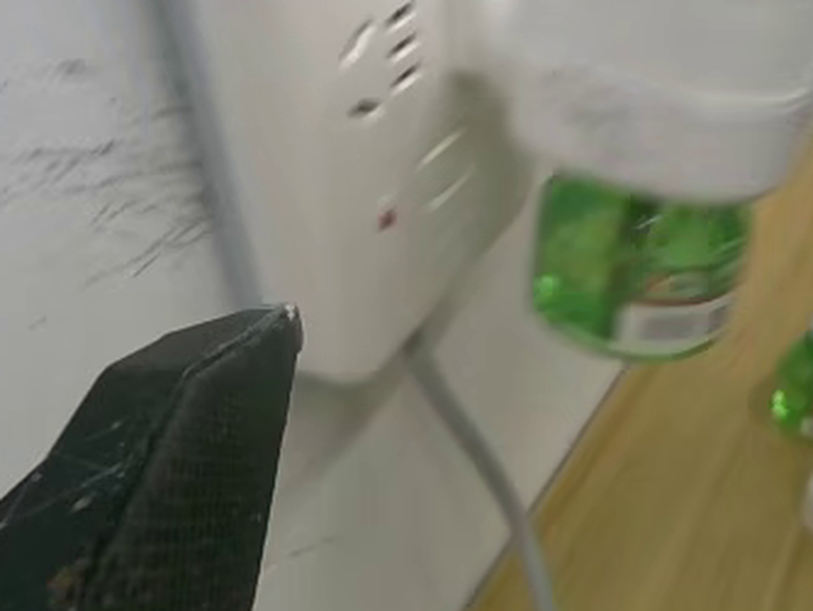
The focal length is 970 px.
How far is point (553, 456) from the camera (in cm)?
40.3
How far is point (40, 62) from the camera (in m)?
0.15
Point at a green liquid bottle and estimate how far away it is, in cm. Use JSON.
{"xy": [636, 271], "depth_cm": 18.7}
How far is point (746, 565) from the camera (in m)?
0.36
